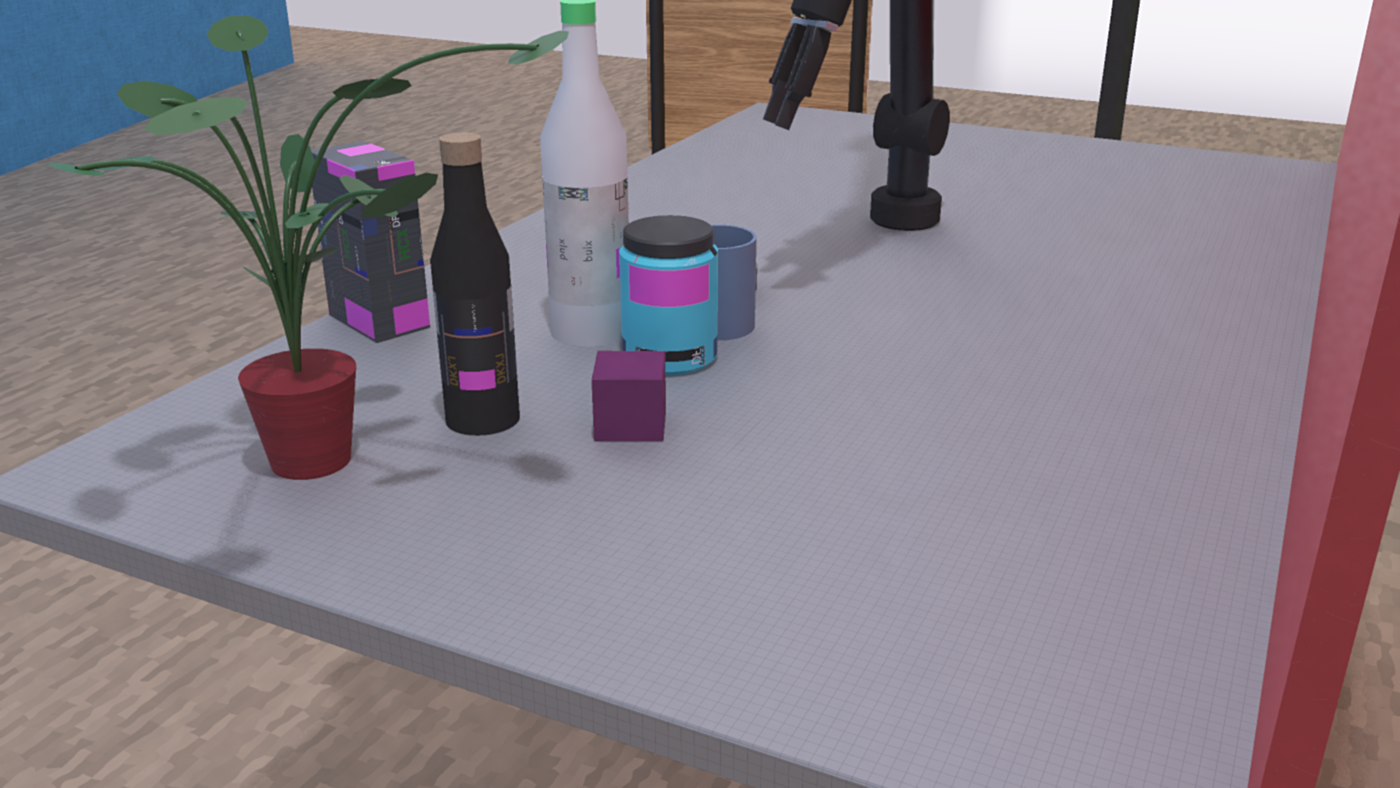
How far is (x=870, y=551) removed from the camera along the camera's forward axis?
2.802ft

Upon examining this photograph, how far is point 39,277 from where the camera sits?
10.926 ft

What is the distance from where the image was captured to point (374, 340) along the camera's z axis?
3.863 ft

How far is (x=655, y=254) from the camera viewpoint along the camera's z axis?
3.489 ft

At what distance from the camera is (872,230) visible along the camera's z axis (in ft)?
4.85

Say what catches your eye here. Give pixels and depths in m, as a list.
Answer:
- bottle (473, 300): 0.959 m

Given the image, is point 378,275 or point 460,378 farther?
point 378,275

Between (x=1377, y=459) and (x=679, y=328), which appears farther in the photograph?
(x=679, y=328)

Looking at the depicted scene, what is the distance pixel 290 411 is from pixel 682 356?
13.37 inches

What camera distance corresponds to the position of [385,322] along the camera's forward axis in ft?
3.86

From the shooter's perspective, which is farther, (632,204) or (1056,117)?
(1056,117)

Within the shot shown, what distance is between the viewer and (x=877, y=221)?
1489 millimetres

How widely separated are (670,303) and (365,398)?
268mm

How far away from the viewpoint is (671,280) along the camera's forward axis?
1.07 meters

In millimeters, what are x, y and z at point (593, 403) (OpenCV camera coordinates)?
(-82, 7, 984)

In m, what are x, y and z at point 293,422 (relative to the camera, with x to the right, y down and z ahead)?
(-0.292, 0.020, 0.914)

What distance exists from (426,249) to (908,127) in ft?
7.63

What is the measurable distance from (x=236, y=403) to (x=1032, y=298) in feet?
2.49
